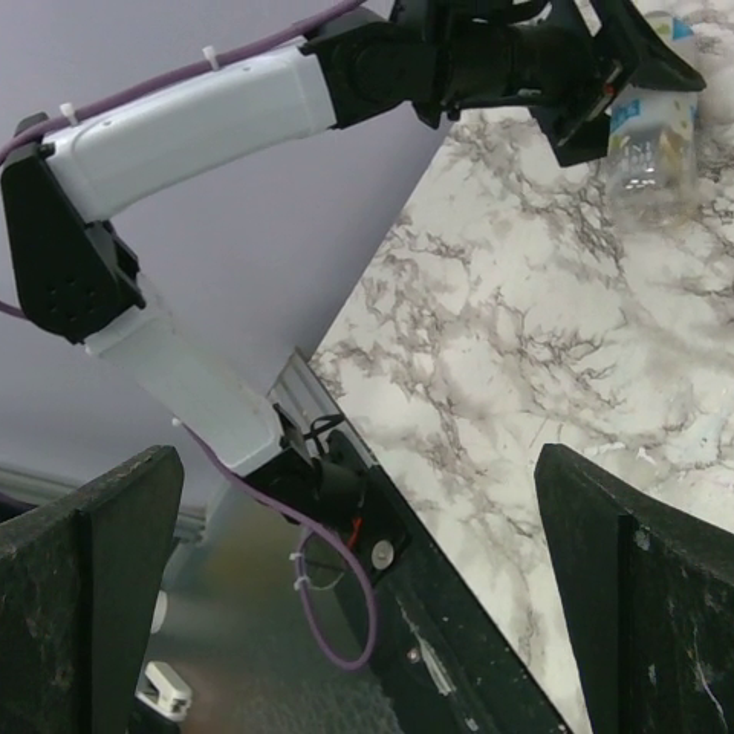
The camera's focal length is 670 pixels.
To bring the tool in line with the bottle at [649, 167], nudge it right.
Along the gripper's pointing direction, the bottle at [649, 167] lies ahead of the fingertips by 35.5 cm.
